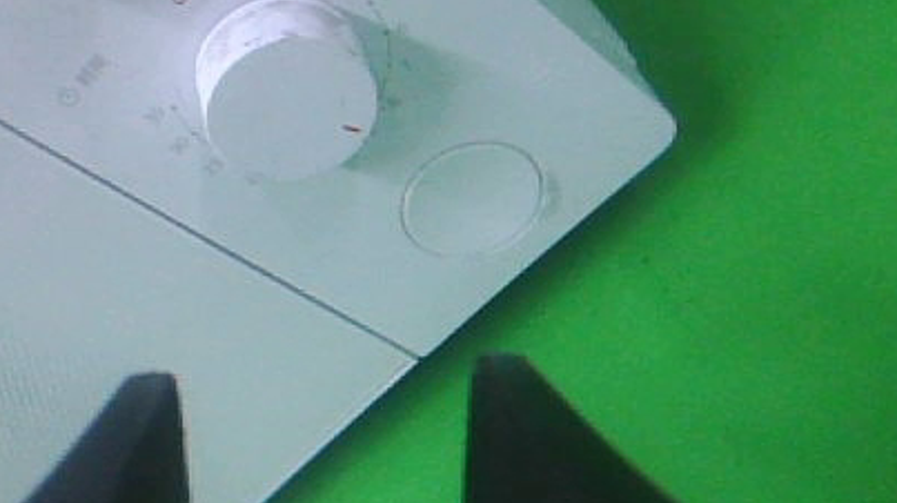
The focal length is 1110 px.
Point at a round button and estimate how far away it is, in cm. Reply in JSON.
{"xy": [468, 205], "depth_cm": 26.8}
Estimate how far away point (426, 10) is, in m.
0.235
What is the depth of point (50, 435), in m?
0.298
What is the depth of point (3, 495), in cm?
30.8
